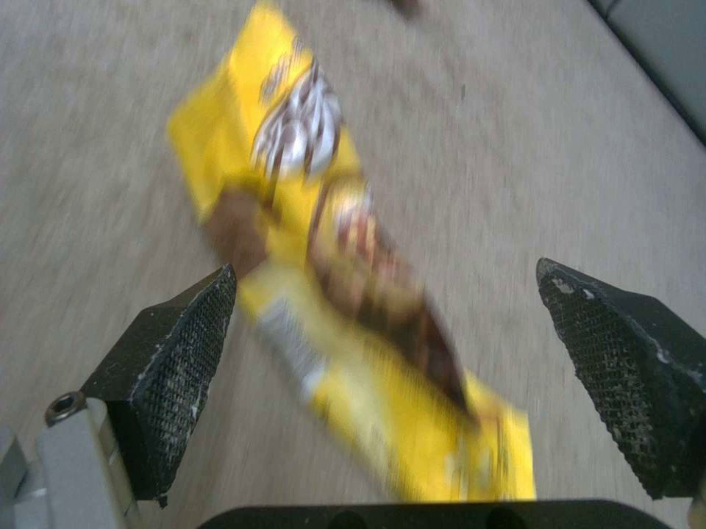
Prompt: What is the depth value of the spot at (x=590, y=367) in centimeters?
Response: 10.0 centimetres

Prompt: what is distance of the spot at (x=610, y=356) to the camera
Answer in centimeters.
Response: 9.1 centimetres

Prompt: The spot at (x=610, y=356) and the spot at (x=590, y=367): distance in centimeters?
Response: 1.0 centimetres

